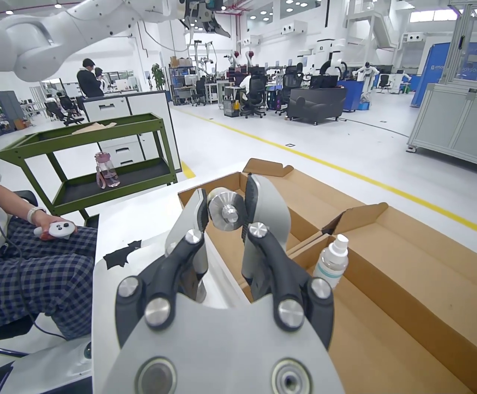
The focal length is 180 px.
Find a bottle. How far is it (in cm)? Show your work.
Position in the image: (332, 264)
Edges: (321, 252), (346, 266)
Size in the image = sqrt((346 - 321)^2 + (266 - 252)^2) = 29 px
Physical size: about 4.1 cm
Depth = focal length * physical size / size in the image = 180 * 4.1 / 29 = 25.4 cm
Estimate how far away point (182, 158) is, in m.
2.461
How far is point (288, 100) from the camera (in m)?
3.890
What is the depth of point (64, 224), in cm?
55.9
